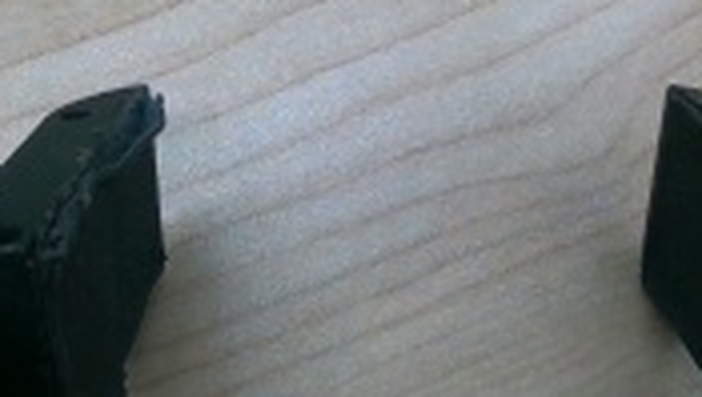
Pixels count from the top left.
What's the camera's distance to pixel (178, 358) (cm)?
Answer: About 10.2 cm.
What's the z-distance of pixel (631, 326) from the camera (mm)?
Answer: That's 104 mm.
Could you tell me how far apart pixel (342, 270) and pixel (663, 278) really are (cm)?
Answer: My estimate is 3.8 cm.
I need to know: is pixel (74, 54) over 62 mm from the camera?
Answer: yes
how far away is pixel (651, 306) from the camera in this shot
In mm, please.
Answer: I'd estimate 106 mm.
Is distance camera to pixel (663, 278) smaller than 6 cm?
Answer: no
